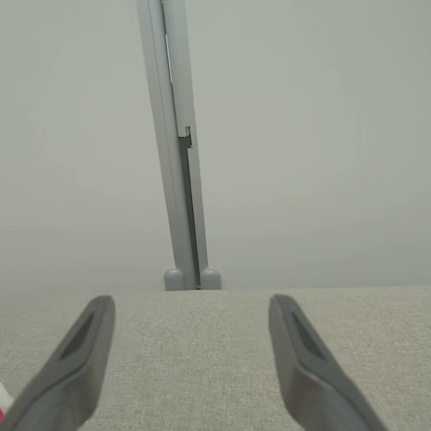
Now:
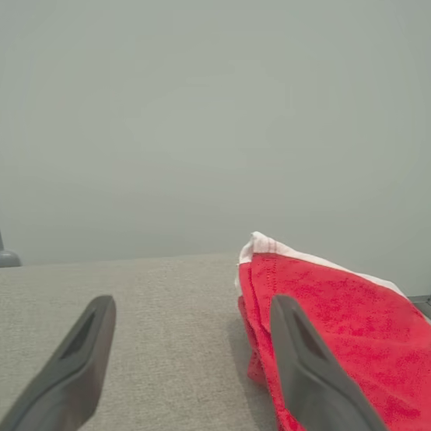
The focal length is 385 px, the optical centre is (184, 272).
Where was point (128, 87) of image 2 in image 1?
[345, 108]
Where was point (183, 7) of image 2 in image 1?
[413, 20]
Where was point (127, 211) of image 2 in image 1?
[329, 233]
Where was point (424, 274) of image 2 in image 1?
out of view
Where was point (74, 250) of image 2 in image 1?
[271, 270]
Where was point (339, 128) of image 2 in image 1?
out of view
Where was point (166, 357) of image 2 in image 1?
out of view
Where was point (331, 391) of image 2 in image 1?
on the gripper
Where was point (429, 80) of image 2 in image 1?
out of view
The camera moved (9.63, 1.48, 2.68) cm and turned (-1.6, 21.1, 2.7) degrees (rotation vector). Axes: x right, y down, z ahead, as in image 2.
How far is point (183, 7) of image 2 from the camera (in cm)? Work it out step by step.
In image 1: (413, 20)
Lens distortion: too large to triangulate
Estimated depth ~ 56.0 cm
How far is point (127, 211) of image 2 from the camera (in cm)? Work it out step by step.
In image 1: (329, 233)
Lens distortion: small
Without the rotation = (329, 233) rotated by (1.6, -21.1, -2.7) degrees = (179, 222)
Parallax in x = 179 - 127 = 52 px
Pixels from centre = 179 - 184 = -5 px
Depth = (focal length * move right - pixels from centre * move ahead) / parallax = (385 * 9.63 - (-5) * 2.68) / 52 = (3707.55 - (-13.4)) / 52 = 3720.95 / 52 = 71.6 cm
